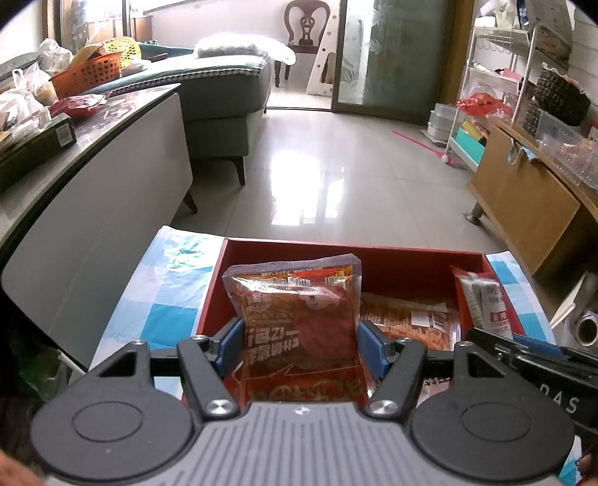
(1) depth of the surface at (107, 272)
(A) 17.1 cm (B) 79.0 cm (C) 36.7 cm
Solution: C
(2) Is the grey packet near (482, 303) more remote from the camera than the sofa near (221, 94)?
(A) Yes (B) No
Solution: B
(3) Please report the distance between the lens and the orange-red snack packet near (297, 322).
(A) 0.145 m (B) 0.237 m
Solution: A
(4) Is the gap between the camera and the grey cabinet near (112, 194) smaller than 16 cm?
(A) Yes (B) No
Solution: B
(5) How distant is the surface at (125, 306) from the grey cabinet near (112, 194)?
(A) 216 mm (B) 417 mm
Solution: A
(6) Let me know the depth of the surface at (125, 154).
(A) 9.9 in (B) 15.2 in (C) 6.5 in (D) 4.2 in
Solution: B
